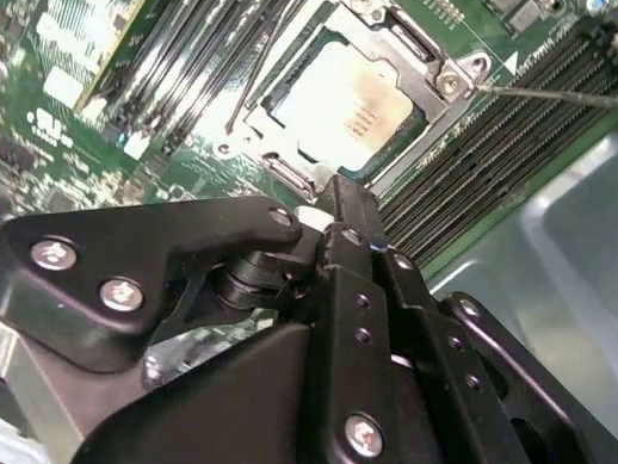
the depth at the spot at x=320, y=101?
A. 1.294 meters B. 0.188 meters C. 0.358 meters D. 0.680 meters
B
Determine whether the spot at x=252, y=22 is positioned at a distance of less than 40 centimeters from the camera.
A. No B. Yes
B
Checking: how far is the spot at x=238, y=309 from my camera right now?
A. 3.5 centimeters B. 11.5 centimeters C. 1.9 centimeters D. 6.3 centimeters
B
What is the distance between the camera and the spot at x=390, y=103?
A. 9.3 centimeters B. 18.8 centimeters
B
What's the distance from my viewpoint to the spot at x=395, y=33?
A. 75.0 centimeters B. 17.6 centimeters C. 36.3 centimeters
B
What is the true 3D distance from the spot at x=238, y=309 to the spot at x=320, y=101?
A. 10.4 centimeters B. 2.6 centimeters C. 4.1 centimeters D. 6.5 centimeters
A
